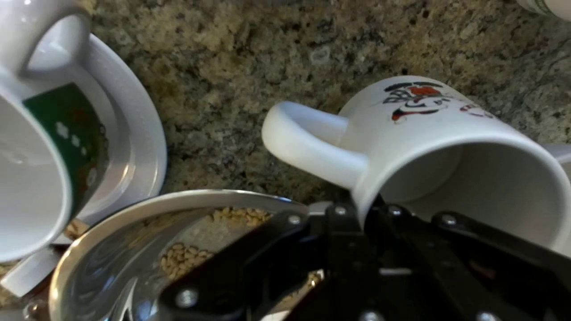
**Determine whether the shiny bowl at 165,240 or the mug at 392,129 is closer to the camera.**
The mug.

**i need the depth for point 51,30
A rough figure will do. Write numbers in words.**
Nineteen centimetres.

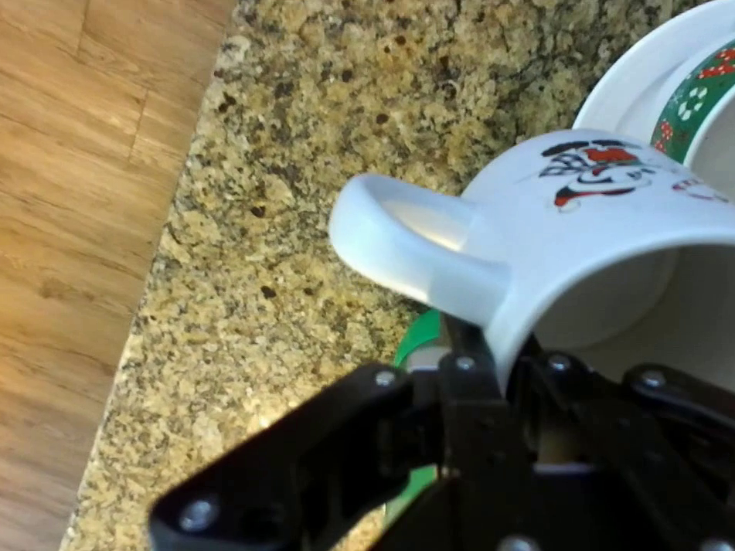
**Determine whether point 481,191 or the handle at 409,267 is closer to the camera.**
The handle at 409,267.

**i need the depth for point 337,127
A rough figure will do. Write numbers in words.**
Thirty-five centimetres.

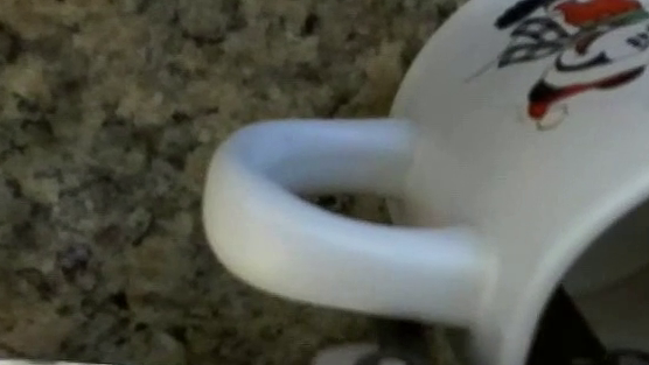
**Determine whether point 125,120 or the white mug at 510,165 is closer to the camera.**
The white mug at 510,165.

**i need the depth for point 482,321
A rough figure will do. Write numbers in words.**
Fourteen centimetres.

